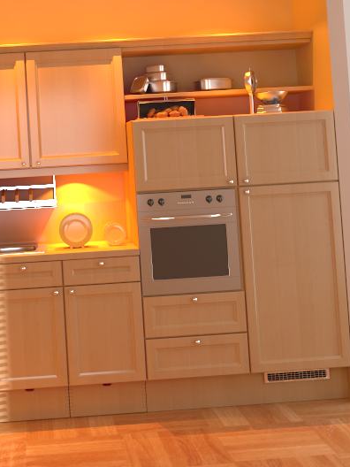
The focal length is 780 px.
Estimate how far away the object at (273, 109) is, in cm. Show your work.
Edges: (256, 110), (287, 108)
Physical span ≈ 18.5 cm
Span in the image = √((287 - 256)² + (110 - 108)²) = 31 px
Depth = focal length · physical span / span in the image = 780 · 18.5 / 31 = 465.5 cm
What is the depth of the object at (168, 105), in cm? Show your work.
Edges: (137, 109), (195, 106)
Physical span ≈ 35.1 cm
Span in the image = √((195 - 137)² + (109 - 106)²) = 58 px
Depth = focal length · physical span / span in the image = 780 · 35.1 / 58 = 472.0 cm
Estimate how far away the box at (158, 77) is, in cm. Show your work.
Edges: (146, 77), (168, 75)
Physical span ≈ 14.0 cm
Span in the image = √((168 - 146)² + (77 - 75)²) = 22 px
Depth = focal length · physical span / span in the image = 780 · 14.0 / 22 = 496.4 cm
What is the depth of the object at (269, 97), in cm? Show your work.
Edges: (255, 94), (287, 94)
Physical span ≈ 19.3 cm
Span in the image = 287 - 255 = 32 px
Depth = focal length · physical span / span in the image = 780 · 19.3 / 32 = 470.4 cm
